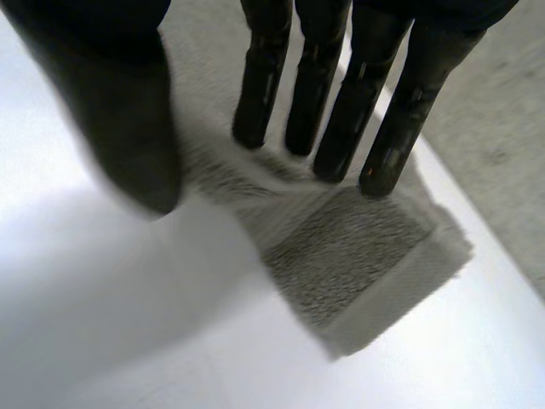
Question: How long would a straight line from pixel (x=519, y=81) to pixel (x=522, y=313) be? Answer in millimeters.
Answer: 335

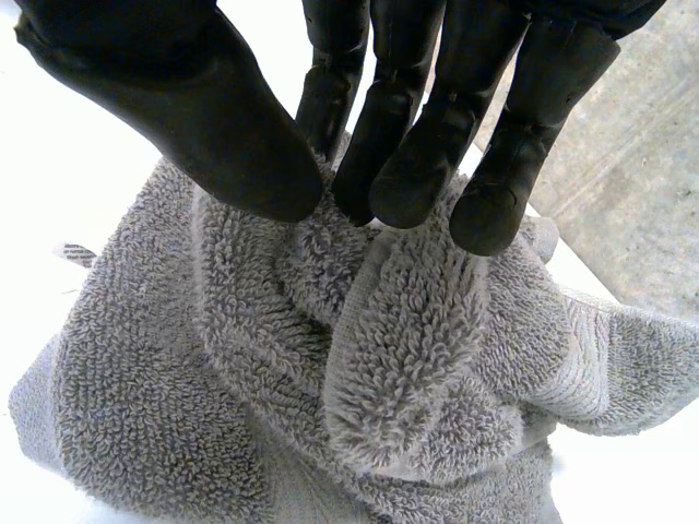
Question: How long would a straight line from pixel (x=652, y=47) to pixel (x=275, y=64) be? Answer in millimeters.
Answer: 505

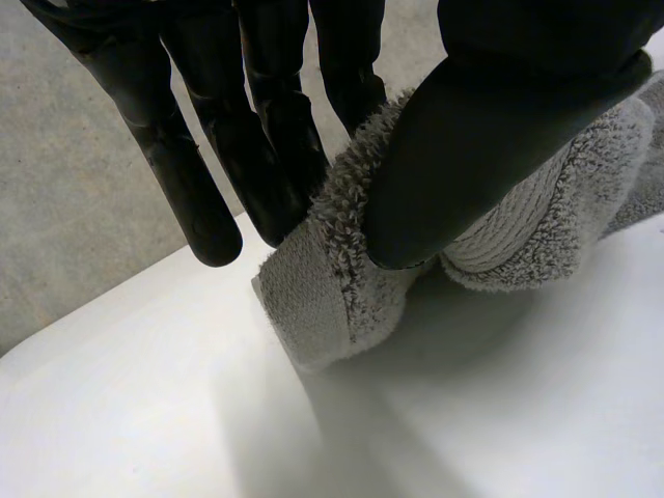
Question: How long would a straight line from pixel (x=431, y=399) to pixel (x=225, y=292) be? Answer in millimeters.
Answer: 285

